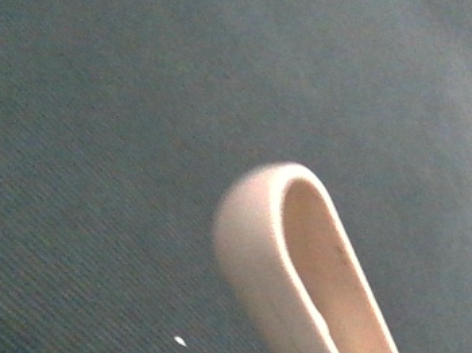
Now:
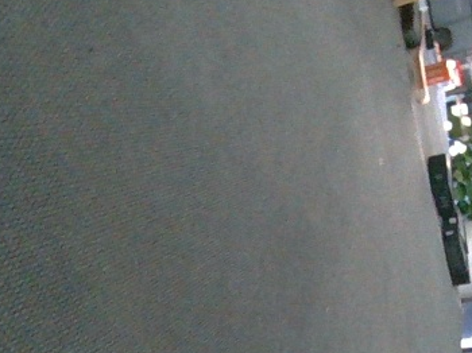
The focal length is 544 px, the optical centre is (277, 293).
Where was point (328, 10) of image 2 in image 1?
[404, 6]
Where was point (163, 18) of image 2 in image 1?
[266, 46]
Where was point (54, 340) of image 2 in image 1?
hidden
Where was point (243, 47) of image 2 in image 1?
[330, 53]
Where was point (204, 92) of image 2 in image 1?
[306, 90]
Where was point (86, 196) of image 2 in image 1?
[241, 163]
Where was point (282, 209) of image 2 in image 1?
[391, 168]
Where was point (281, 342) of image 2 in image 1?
[410, 267]
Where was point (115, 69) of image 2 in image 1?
[242, 85]
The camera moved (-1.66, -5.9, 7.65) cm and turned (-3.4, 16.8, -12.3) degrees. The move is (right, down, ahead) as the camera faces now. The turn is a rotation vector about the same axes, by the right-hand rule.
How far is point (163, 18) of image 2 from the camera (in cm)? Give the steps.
In image 1: (266, 46)
Lens distortion: small
Without the rotation = (266, 46) rotated by (3.4, -16.8, 12.3) degrees = (161, -18)
Shift in y = -18 - 18 = -36 px
Pixels from centre = -18 - 293 = -311 px
Depth = (focal length * move down - pixels from centre * move ahead) / shift = (544 * (-5.9) - (-311) * 7.65) / (-36) = (-3209.6 - (-2379.15)) / (-36) = -830.45 / (-36) = 23.1 cm
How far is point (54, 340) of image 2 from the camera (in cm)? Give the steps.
In image 1: hidden, so can't triangulate
Depth by eye ~ 15.1 cm
